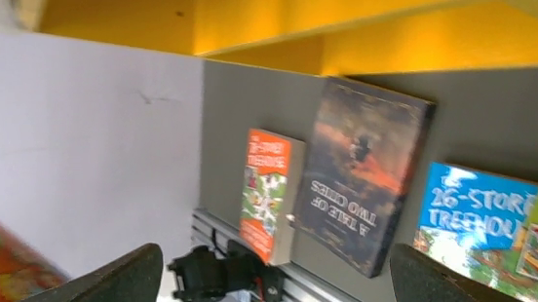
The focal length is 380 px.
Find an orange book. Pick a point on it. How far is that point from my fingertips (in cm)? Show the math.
Where the fingertips would meet: at (275, 249), depth ≈ 14.9 cm
Orange book: at (269, 196), depth ≈ 61.1 cm
Ahead = object depth - fingertip depth = 61.1 - 14.9 = 46.2 cm
Right of the fingertips ≈ -2.2 cm
Down from the fingertips ≈ -2.3 cm
Total distance = sqrt(ahead^2 + right^2 + down^2) = sqrt(46.2^2 + (-2.2)^2 + (-2.3)^2) = 46.3 cm
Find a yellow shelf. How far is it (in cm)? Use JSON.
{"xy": [266, 0], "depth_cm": 28.8}
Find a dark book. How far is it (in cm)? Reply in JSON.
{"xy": [364, 170], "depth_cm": 44.7}
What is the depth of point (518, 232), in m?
0.308
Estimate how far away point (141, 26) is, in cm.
37.4
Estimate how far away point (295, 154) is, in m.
0.563
